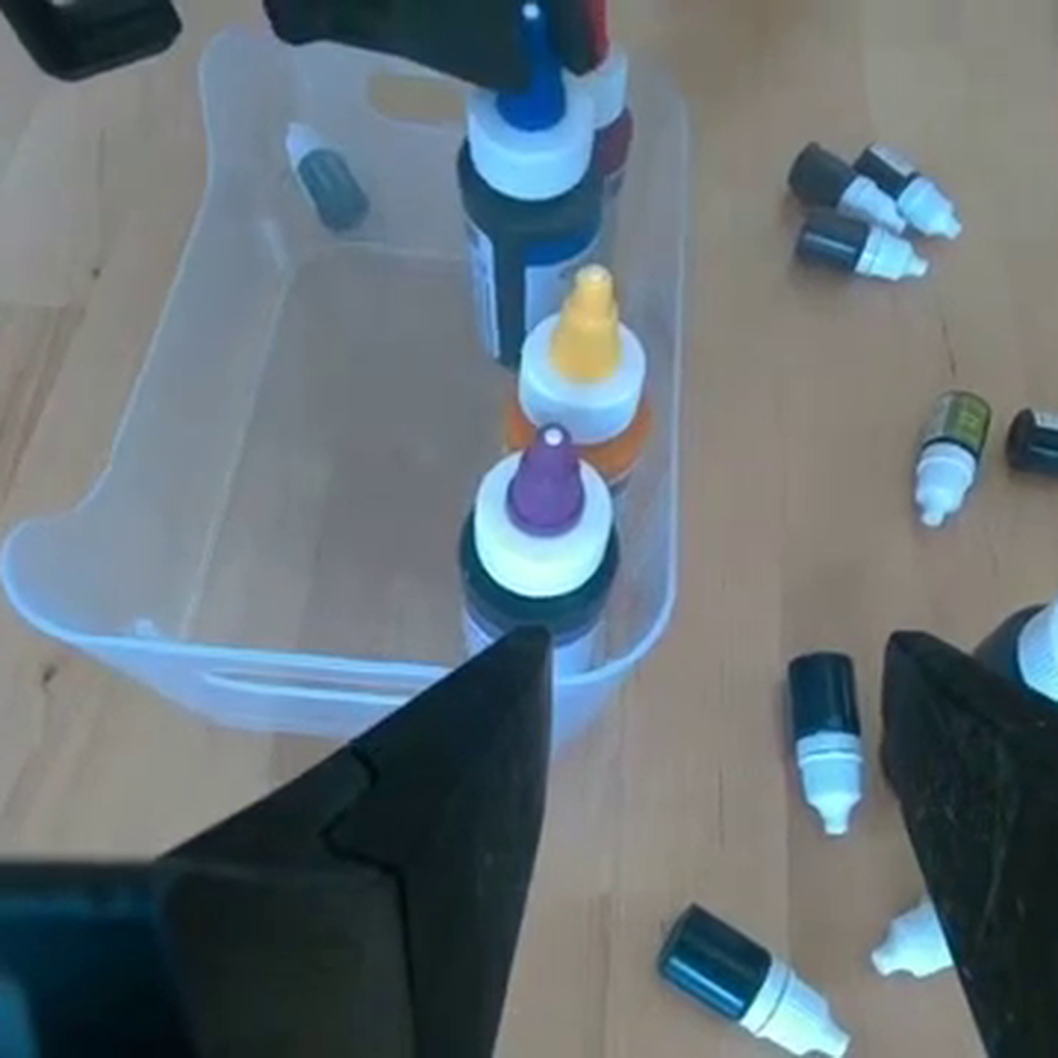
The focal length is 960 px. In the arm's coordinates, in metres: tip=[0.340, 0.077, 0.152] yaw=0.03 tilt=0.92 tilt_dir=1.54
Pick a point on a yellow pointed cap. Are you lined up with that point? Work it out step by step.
Yellow pointed cap: at (587, 319)
Spot straight below the gripper: (613, 932)
Offset right in the image ~ -0.015 m
Offset up in the image ~ 0.095 m
Image right, in the arm's axes = (cos(yaw), sin(yaw)) = (cos(0.03), sin(0.03)) = (1.000, 0.030)
Image up, in the arm's axes = (-sin(yaw), cos(yaw)) = (-0.030, 1.000)
Move = offset right * image right + offset up * image up = -0.015 * (1.000, 0.030) + 0.095 * (-0.030, 1.000) = (-0.018, 0.095) m
New position = tip + move = (0.340, 0.077) + (-0.018, 0.095) = (0.322, 0.172) m
Distance to move = sqrt((-0.018)**2 + 0.095**2) = 0.097 m
Lined up (within 0.02 m)? 0.097 >= 0.02, so no
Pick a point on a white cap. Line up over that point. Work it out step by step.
White cap: at (829, 755)
Spot straight below the gripper: (613, 932)
Offset right in the image ~ 0.057 m
Offset up in the image ~ 0.042 m
Image right, in the arm's axes = (cos(yaw), sin(yaw)) = (cos(0.03), sin(0.03)) = (1.000, 0.030)
Image up, in the arm's axes = (-sin(yaw), cos(yaw)) = (-0.030, 1.000)
Move = offset right * image right + offset up * image up = 0.057 * (1.000, 0.030) + 0.042 * (-0.030, 1.000) = (0.056, 0.044) m
New position = tip + move = (0.340, 0.077) + (0.056, 0.044) = (0.396, 0.121) m
Distance to move = sqrt(0.056**2 + 0.044**2) = 0.071 m
Lined up before the move (within 0.02 m)? 0.071 >= 0.02, so no
